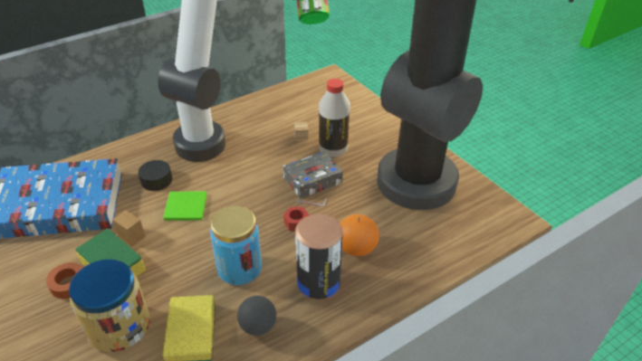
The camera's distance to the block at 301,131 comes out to 1121 millimeters.
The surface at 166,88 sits 1002 millimeters from the camera.
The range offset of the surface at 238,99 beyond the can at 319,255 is 467 millimeters.
